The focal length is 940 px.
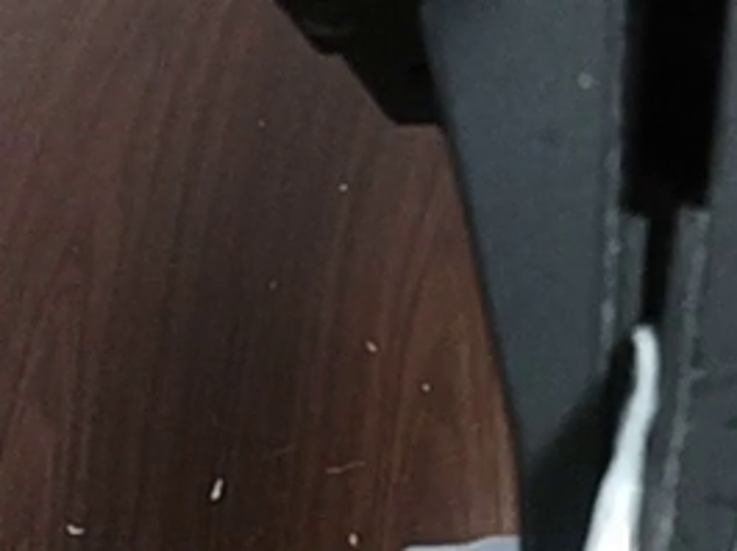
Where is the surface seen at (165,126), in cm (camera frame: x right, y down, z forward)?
(-11.1, -8.1, 50.0)

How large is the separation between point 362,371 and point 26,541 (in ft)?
0.57

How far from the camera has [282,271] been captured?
1.469 feet

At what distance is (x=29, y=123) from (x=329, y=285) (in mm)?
213

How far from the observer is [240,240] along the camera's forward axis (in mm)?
458

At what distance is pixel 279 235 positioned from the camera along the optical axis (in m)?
0.46

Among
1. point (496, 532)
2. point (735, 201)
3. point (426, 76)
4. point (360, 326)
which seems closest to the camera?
point (735, 201)

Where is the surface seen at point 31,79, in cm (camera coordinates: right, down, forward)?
(-20.1, -11.7, 53.0)

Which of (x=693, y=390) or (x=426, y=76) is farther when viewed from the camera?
(x=426, y=76)

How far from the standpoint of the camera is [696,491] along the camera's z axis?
0.233 feet

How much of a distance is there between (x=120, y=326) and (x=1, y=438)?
0.257ft

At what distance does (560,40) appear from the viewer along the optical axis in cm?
8.2

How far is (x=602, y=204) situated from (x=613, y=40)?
1.5 cm

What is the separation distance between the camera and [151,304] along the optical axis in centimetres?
44.6

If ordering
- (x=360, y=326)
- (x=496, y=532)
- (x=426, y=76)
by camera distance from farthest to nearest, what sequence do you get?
(x=360, y=326), (x=496, y=532), (x=426, y=76)

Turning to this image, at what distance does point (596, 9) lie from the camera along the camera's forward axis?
80 mm

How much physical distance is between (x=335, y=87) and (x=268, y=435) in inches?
7.70

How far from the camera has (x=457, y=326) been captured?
1.391 ft

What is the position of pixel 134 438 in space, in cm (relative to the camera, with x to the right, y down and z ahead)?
(-10.7, 7.1, 41.4)

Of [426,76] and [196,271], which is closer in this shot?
[426,76]

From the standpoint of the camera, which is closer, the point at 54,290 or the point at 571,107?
the point at 571,107

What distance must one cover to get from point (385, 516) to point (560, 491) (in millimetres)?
318

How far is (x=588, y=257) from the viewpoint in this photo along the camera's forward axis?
78 millimetres
